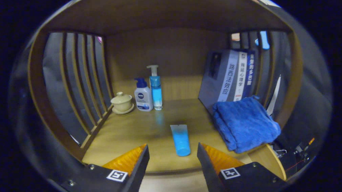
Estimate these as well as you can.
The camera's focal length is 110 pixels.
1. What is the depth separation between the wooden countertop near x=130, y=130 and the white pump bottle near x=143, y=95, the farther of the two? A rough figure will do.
8 cm.
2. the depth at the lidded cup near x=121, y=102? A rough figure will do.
36 cm.
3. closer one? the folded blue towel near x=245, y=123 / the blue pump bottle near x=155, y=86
The folded blue towel.
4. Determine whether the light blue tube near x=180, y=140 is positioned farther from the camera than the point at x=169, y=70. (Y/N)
N.
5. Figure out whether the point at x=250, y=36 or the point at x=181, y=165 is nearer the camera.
The point at x=181, y=165.
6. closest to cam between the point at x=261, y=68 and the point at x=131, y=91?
The point at x=261, y=68.
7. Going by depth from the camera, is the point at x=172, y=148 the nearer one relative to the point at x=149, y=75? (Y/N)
Y.
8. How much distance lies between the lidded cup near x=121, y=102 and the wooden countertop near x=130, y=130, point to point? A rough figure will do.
12 cm.
